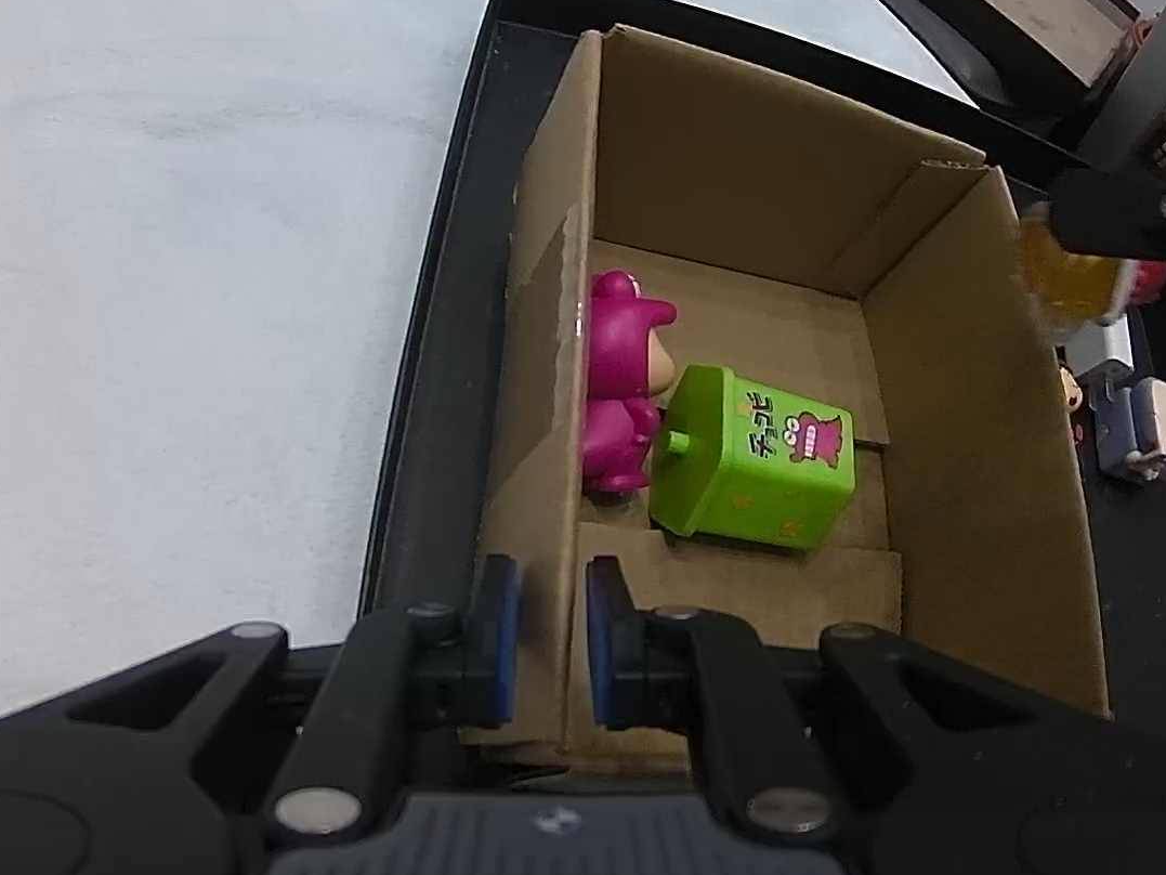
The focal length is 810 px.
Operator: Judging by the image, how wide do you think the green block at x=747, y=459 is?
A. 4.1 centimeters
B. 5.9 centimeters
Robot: B. 5.9 centimeters
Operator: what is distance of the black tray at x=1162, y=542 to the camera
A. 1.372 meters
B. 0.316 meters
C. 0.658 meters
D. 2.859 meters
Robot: B. 0.316 meters
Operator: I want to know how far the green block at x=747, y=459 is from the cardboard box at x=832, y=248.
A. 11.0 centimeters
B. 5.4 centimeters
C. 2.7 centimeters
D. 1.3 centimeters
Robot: A. 11.0 centimeters
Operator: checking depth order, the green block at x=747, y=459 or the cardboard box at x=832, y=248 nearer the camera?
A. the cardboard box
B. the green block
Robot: B. the green block
